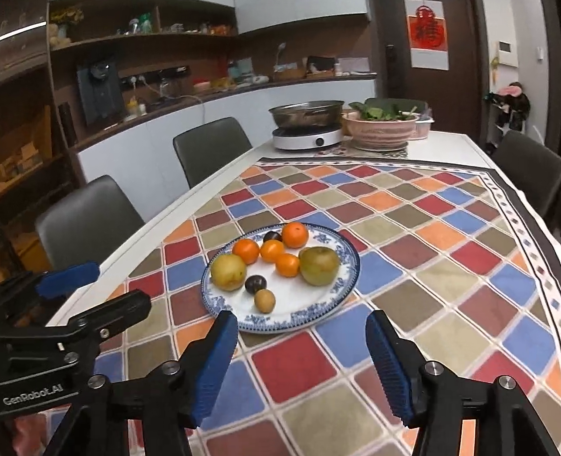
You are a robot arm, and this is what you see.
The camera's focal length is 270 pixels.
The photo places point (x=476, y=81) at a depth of 1581 mm.
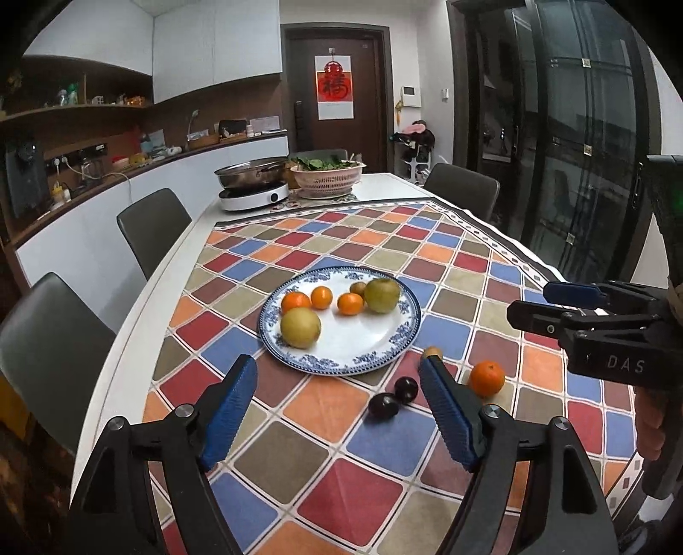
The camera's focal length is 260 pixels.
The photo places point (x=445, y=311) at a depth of 356 mm.
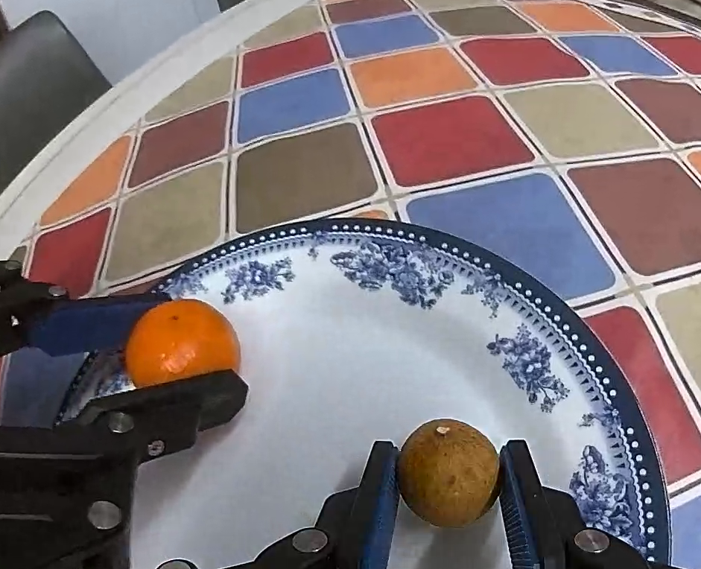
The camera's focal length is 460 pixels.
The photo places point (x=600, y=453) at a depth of 109 mm.
